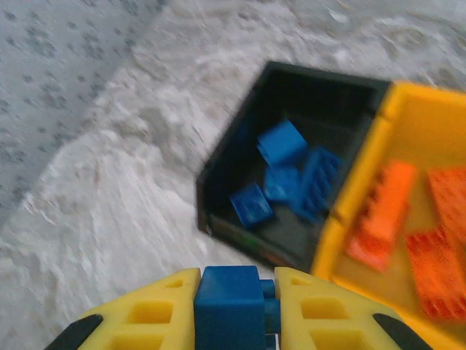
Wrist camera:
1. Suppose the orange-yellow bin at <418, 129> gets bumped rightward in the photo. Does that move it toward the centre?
No.
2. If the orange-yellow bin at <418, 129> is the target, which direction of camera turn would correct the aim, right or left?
Right.
